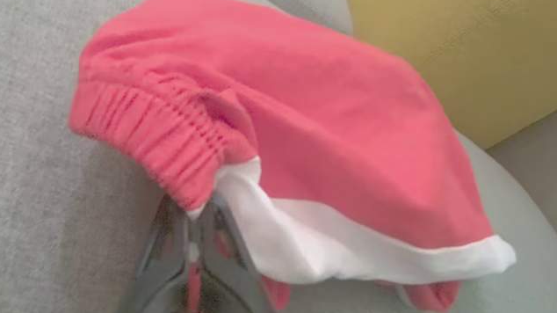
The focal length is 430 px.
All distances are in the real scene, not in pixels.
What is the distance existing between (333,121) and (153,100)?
83 mm

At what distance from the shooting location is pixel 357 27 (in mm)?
773

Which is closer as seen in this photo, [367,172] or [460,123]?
[367,172]

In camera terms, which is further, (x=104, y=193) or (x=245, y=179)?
(x=104, y=193)

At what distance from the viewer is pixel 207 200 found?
0.096 metres

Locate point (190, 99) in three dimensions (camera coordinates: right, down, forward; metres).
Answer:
(-0.021, -0.014, 0.101)

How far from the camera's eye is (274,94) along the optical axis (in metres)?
0.146

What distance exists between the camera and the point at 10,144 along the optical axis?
5.02 inches

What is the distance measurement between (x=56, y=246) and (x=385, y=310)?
0.542 feet

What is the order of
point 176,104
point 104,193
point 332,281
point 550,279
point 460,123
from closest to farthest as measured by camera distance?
1. point 176,104
2. point 104,193
3. point 332,281
4. point 550,279
5. point 460,123

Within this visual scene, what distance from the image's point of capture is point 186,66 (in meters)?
0.109

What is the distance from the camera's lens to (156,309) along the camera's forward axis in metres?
0.068

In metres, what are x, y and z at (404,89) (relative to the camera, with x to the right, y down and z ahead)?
(0.053, -0.029, 0.200)

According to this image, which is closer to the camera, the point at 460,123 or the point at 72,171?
the point at 72,171

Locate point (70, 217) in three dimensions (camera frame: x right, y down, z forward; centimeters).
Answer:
(-6.7, 2.0, 13.0)

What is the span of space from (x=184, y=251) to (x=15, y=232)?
6.9 centimetres

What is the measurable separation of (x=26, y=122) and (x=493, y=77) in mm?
705

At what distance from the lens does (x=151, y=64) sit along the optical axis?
105mm

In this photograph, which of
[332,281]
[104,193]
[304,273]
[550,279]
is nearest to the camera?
[304,273]

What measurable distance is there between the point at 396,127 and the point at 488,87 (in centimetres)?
60.2

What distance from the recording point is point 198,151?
9.6cm

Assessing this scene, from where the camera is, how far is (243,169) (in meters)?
0.109
